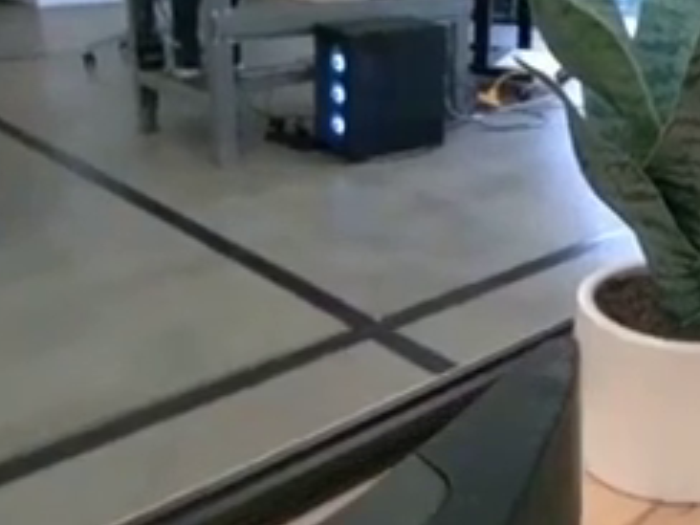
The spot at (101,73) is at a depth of 497.0 cm.
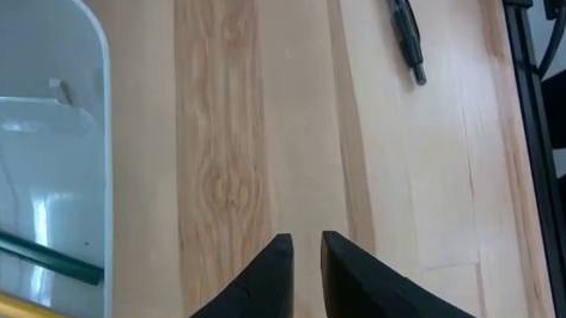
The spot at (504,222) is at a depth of 24.9 cm.
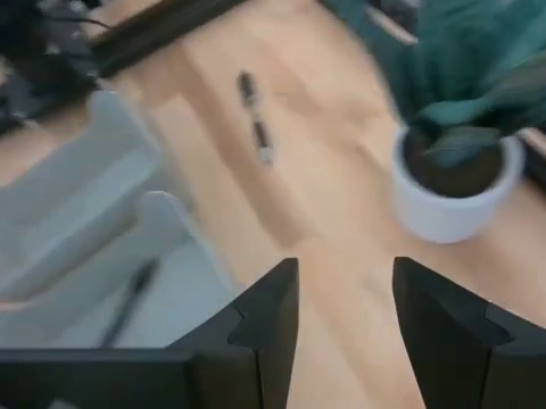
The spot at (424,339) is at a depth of 8.0 cm.
